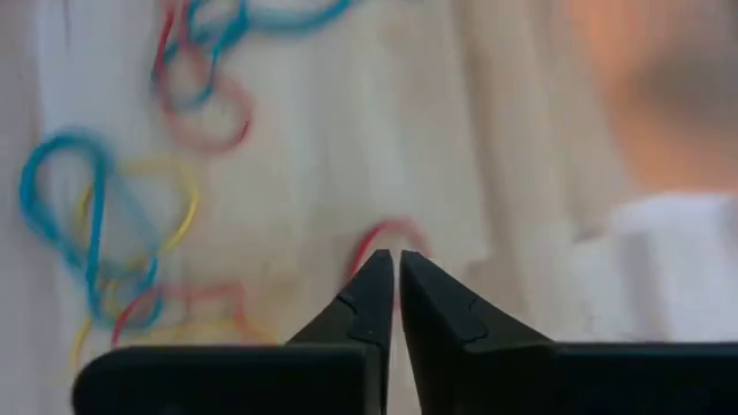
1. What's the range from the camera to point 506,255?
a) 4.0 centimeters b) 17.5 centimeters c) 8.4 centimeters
b
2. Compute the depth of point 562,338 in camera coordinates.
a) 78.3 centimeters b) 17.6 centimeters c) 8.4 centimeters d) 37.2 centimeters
b
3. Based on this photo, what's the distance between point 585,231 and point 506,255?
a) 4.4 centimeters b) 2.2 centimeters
a
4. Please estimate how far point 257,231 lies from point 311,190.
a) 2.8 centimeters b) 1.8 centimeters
a
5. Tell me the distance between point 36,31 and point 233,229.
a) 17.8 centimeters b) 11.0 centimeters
b
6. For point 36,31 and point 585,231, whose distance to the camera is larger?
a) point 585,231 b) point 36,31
a
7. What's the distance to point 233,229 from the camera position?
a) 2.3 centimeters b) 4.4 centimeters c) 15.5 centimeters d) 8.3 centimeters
c
